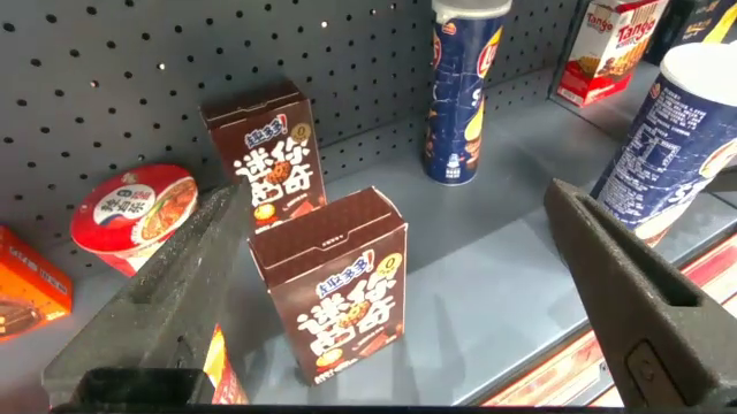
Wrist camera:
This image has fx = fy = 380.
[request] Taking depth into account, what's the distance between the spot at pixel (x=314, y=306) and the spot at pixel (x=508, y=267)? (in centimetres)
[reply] 23.3 centimetres.
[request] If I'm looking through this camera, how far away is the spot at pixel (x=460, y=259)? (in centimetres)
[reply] 38.9 centimetres.
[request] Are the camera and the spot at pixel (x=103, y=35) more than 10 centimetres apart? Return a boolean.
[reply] True
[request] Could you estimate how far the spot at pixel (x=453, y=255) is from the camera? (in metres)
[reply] 0.393 metres.
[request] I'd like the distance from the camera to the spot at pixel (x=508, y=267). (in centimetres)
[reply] 38.2 centimetres.
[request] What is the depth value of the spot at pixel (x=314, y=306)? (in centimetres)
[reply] 22.7 centimetres.
